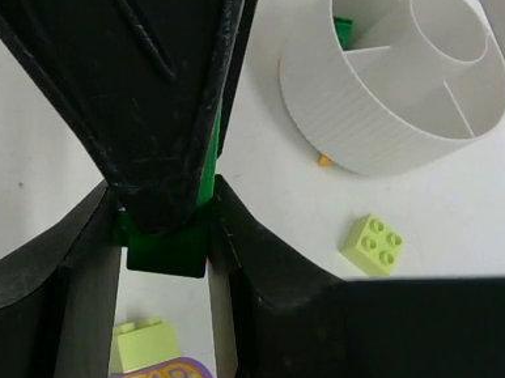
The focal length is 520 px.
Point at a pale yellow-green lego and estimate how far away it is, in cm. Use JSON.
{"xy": [147, 342], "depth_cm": 27.4}
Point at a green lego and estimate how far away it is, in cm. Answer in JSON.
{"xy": [373, 243], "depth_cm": 36.1}
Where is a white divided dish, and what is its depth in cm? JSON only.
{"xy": [417, 89], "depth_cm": 35.0}
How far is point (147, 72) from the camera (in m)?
0.10
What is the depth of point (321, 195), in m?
0.39
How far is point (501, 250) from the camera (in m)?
0.42
